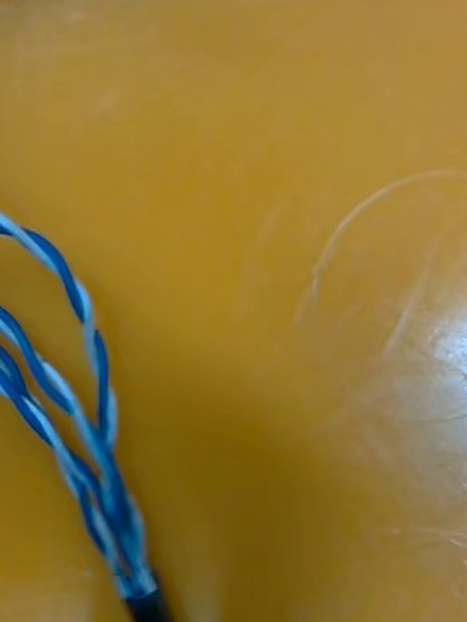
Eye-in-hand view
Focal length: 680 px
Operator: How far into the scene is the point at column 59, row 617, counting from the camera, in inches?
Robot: It's roughly 3.7 in from the lens.
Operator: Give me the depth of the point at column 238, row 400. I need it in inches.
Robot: Roughly 3.5 in from the viewpoint.
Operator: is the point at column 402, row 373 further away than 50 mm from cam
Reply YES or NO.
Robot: YES
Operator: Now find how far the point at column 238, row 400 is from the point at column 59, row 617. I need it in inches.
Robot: Straight line: 1.6 in.
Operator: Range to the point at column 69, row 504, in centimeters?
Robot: I'd say 9.0 cm.
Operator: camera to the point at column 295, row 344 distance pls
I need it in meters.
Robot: Maybe 0.087 m.
